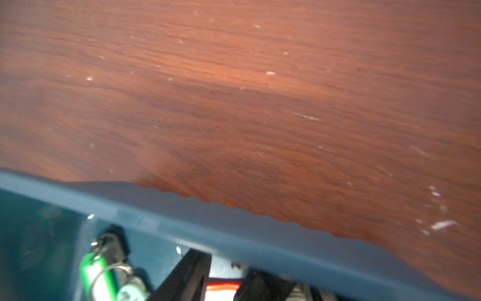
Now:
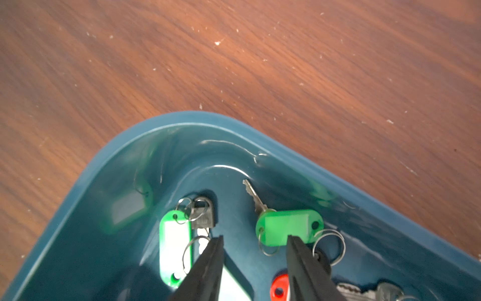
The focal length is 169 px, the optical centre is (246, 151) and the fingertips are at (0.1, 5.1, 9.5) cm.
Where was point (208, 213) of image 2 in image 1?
[114, 247]
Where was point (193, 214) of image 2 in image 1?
[99, 252]
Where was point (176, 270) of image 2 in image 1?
out of view
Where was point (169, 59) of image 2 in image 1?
[57, 113]
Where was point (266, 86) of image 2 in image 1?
[139, 97]
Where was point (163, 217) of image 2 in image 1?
[82, 262]
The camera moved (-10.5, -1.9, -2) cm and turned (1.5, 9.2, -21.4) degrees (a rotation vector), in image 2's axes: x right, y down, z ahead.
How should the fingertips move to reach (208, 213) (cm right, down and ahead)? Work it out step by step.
Same point in image 1: (114, 247)
Lens distortion: small
Without the rotation = (114, 247) rotated by (-1.5, -9.2, 21.4) degrees = (27, 199)
Disparity in x = 27 - 208 = -181 px
Pixels from centre = 27 - 246 = -219 px
Depth = (focal length * move right - pixels from centre * move ahead) / disparity = (169 * (-10.5) - (-219) * (-2)) / (-181) = (-1774.5 - 438) / (-181) = -2212.5 / (-181) = 12.2 cm
Right of the camera ~ -2.8 cm
Down from the camera ~ 4.2 cm
Offset = (right, down, depth) - fingertips = (-2.8, 4.2, 12.2) - (0.1, 5.1, 9.5) = (-2.9, -0.9, 2.7) cm
Between the fingers? no
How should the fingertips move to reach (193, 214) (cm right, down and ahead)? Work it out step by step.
Same point in image 1: (99, 252)
Lens distortion: small
Without the rotation = (99, 252) rotated by (-1.5, -9.2, 21.4) degrees = (4, 199)
Disparity in x = 4 - 193 = -189 px
Pixels from centre = 4 - 246 = -242 px
Depth = (focal length * move right - pixels from centre * move ahead) / disparity = (169 * (-10.5) - (-242) * (-2)) / (-189) = (-1774.5 - 484) / (-189) = -2258.5 / (-189) = 11.9 cm
Right of the camera ~ -3.8 cm
Down from the camera ~ 4.2 cm
Offset = (right, down, depth) - fingertips = (-3.8, 4.2, 11.9) - (0.1, 5.1, 9.5) = (-3.9, -0.9, 2.4) cm
Between the fingers? no
